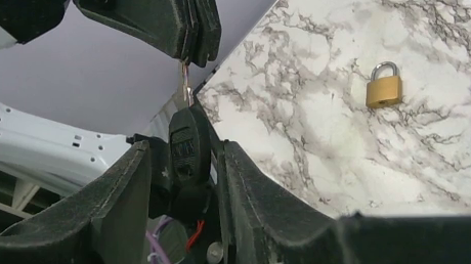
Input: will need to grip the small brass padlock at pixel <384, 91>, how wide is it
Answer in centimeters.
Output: 3.5cm wide.
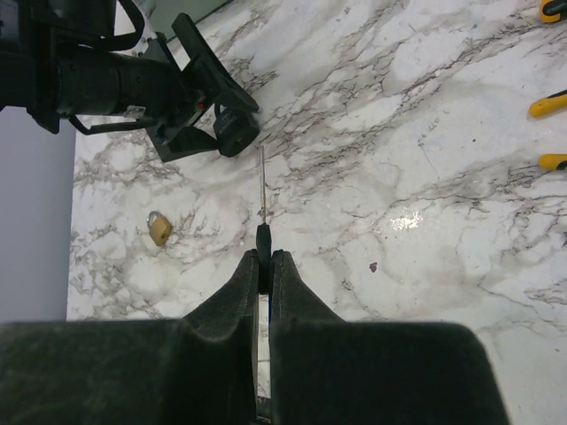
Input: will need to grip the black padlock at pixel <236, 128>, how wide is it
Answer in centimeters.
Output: 5.3cm wide.
